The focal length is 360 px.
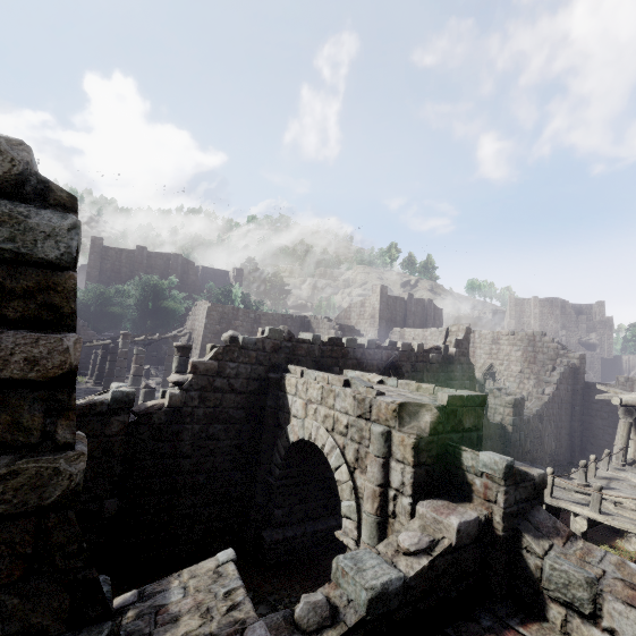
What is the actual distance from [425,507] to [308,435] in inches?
136

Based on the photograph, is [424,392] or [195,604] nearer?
[195,604]

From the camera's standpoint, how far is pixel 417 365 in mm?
15097

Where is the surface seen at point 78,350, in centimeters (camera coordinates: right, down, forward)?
(-194, 26, 301)

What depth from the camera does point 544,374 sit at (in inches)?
1068

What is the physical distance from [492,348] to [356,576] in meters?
29.4

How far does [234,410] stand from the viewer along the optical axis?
33.6 ft

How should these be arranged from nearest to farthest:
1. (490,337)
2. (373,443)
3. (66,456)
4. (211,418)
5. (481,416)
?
1. (66,456)
2. (373,443)
3. (481,416)
4. (211,418)
5. (490,337)

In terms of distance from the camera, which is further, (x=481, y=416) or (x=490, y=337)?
(x=490, y=337)

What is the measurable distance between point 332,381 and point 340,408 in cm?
68

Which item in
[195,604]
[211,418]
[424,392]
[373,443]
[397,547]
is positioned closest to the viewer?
[195,604]

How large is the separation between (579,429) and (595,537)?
15.2 m

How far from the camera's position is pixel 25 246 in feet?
9.18

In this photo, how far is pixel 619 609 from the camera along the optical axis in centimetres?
470

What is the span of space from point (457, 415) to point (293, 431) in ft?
13.9

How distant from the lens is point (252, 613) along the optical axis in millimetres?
3551

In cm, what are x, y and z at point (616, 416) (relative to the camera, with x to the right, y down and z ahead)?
(2030, 670, 2455)

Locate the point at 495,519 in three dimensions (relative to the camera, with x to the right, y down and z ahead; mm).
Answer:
(2836, 3201, 5853)

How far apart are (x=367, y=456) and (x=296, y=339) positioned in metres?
4.99

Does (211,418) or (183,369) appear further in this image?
(183,369)

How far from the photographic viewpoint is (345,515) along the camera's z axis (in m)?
7.43

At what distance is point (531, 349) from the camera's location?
28052mm

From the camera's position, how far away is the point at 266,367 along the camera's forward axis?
35.6 ft
